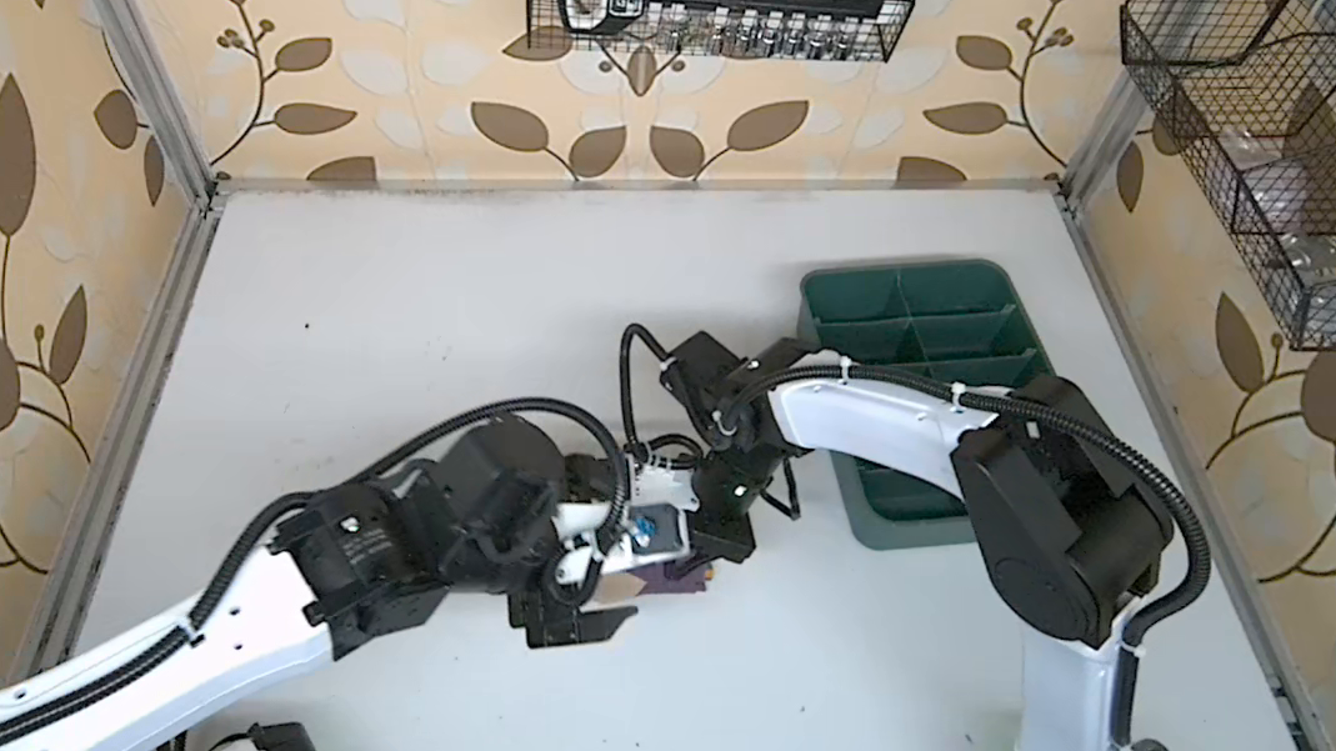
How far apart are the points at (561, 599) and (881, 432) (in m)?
0.240
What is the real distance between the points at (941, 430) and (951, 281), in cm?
51.8
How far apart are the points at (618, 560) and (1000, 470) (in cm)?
23.6
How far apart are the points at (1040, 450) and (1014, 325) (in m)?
0.487
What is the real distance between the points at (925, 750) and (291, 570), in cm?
61.3
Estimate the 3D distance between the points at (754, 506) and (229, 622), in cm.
48.2
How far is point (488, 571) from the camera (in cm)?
58.3
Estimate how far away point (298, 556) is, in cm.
50.4
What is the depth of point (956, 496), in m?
0.524
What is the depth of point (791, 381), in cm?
66.8
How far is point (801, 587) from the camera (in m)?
0.884
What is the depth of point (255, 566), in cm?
49.9
